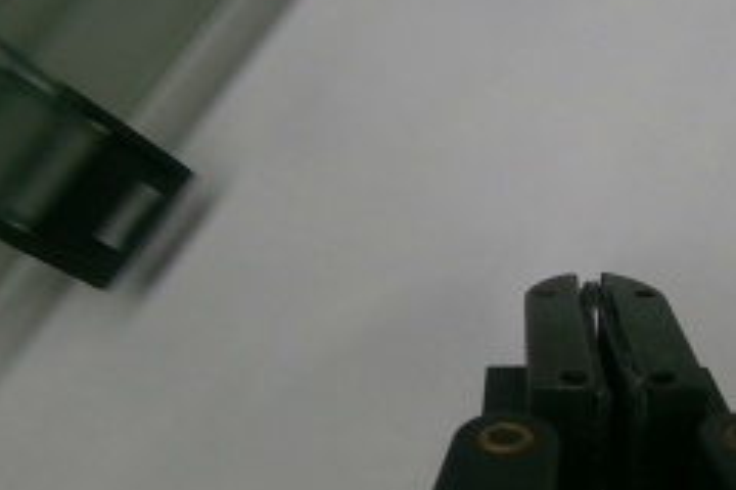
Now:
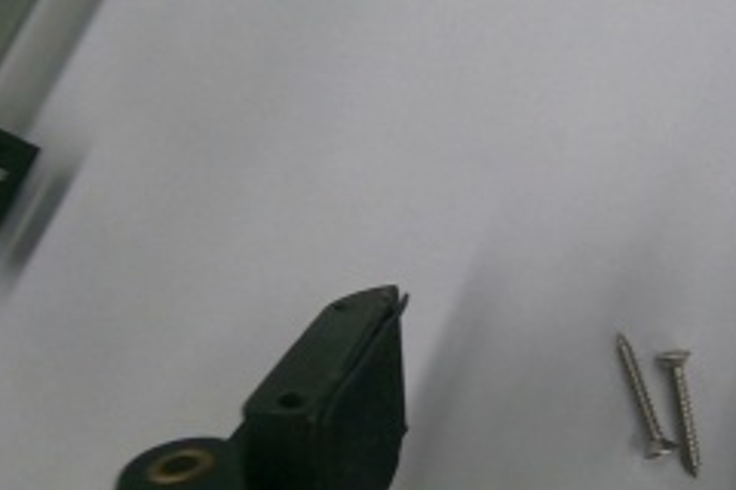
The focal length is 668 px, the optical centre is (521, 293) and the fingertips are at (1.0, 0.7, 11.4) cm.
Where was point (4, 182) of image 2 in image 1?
[152, 203]
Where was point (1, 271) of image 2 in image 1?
[130, 290]
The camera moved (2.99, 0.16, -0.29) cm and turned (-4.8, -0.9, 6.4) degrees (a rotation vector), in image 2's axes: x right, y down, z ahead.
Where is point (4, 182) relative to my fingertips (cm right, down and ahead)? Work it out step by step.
Same point in image 1: (152, 203)
Lens distortion: small
Corrected for the turn = (152, 203) rotated by (4.8, 0.9, -6.4) degrees = (150, 188)
Shift in x = 150 − 4 = 146 px
Pixels from centre = 150 − 521 = -371 px
Depth = (focal length × move right − pixels from centre × move ahead) ÷ shift = (668 × 2.99 − (-371) × (-0.29)) ÷ 146 = (1997.32 − 107.59) ÷ 146 = 1889.73 ÷ 146 = 12.9 cm
Right of the camera = (x − centre x) × depth ÷ focal length = (4 − 521) × 12.9 ÷ 668 = -10.0 cm
Down from the camera = (y − centre y) × depth ÷ focal length = (182 − 293) × 12.9 ÷ 668 = -2.1 cm
Offset = (right, down, depth) − fingertips = (-10.0, -2.1, 12.9) − (1.0, 0.7, 11.4) = (-11.0, -2.8, 1.5) cm
Between the fingers? no
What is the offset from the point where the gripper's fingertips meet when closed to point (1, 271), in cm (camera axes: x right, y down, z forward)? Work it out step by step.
Same point in image 1: (130, 290)
Lens distortion: small
Corrected for the turn = (130, 290) rotated by (4.8, 0.9, -6.4) degrees = (142, 277)
Shift in x = 142 − 1 = 141 px
Pixels from centre = 142 − 521 = -379 px
Depth = (focal length × move right − pixels from centre × move ahead) ÷ shift = (668 × 2.99 − (-379) × (-0.29)) ÷ 141 = (1997.32 − 109.91) ÷ 141 = 1887.41 ÷ 141 = 13.4 cm
Right of the camera ≈ -10.6 cm
Down from the camera ≈ -0.5 cm
Offset = (right, down, depth) − fingertips = (-10.6, -0.5, 13.4) − (1.0, 0.7, 11.4) = (-11.6, -1.2, 2.0) cm
Between the fingers? no
